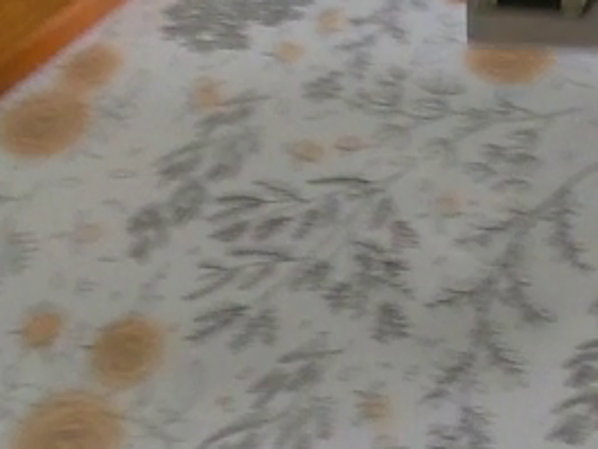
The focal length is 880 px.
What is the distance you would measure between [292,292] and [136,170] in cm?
10.1

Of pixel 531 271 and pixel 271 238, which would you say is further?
pixel 271 238

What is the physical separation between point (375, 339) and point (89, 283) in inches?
4.70

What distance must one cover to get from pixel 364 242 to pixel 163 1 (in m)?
0.199

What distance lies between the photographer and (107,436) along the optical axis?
1.012ft

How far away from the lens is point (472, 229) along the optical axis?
0.350 m

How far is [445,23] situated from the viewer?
0.434m

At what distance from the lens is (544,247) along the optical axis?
0.339 meters

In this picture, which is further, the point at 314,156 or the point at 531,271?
the point at 314,156

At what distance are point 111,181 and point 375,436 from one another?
17.2 cm

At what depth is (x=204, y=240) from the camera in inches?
14.32

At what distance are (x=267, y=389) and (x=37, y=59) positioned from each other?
0.746 ft

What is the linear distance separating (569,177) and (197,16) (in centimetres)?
21.0

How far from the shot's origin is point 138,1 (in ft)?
1.567

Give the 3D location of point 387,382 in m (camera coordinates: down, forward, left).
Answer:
(0.056, 0.309, -0.031)

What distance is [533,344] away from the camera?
311mm

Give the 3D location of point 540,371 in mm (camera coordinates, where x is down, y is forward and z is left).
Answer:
(52, 304, -85)

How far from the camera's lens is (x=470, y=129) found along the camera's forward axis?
386 millimetres

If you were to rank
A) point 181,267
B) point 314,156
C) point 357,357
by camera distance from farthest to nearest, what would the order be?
point 314,156, point 181,267, point 357,357

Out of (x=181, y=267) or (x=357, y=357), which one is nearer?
(x=357, y=357)

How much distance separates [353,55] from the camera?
0.427m

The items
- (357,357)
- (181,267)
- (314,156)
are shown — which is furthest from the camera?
(314,156)

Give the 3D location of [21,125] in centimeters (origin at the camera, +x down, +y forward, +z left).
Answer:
(-4.6, 42.5, 13.1)
